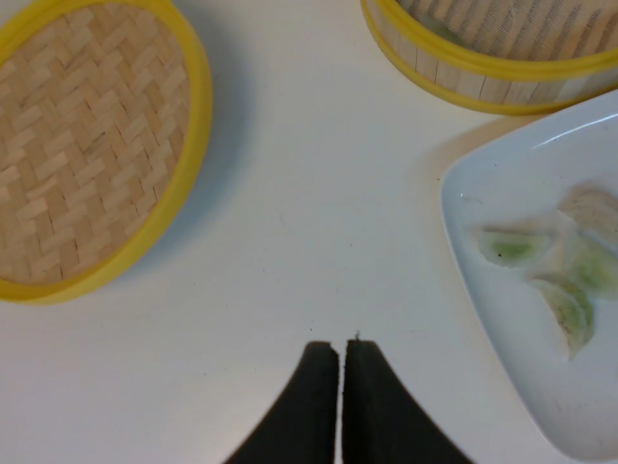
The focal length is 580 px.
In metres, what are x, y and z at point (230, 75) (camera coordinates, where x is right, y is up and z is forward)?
(-0.065, 0.129, 0.485)

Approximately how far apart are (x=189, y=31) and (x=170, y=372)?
0.25m

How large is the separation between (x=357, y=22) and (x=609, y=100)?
20.4cm

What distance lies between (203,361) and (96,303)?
97 mm

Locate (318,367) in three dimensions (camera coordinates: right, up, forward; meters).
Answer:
(0.002, -0.024, 0.101)

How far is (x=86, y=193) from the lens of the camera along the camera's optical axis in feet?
1.45

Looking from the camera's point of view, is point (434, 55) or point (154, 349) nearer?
point (434, 55)

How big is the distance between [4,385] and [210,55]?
1.011 feet

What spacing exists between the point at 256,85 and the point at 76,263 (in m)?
0.20

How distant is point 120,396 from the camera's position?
0.44 meters

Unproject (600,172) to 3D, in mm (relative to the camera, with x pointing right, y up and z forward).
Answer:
(212, 43, 419)

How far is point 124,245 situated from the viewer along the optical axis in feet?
1.28

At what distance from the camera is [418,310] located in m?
0.42

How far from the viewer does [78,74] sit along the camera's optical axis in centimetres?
48.2

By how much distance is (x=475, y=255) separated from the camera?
417 millimetres

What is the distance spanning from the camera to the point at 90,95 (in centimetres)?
47.0

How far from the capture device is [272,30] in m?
0.49

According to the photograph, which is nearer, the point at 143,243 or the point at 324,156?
the point at 143,243

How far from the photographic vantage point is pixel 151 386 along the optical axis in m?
0.44

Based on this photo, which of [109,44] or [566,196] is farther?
[109,44]

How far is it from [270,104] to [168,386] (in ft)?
0.77
